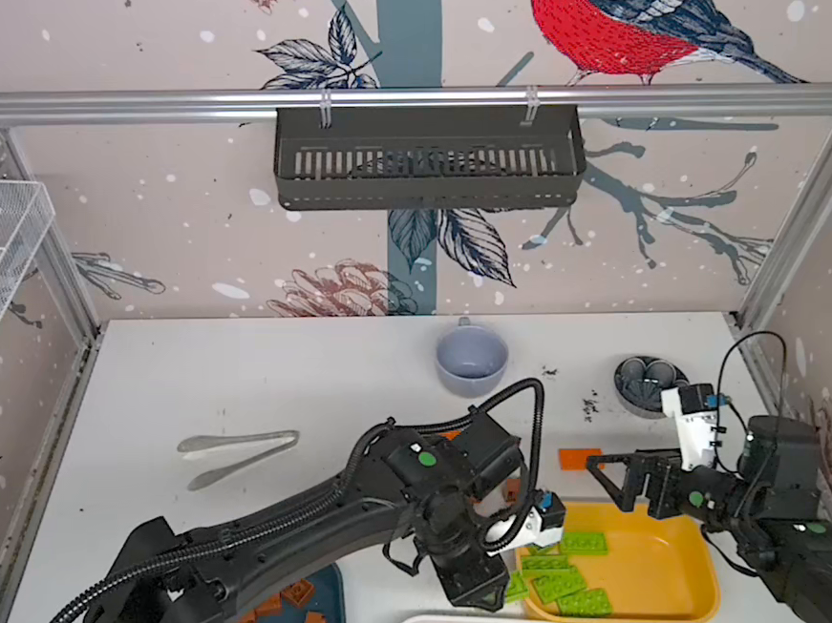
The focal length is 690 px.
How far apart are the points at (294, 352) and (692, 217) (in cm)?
71.1
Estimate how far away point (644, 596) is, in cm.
91.1
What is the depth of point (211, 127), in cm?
102.1
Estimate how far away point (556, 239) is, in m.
1.185
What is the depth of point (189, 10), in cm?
90.2
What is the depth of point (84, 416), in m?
1.133
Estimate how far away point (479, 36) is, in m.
0.931
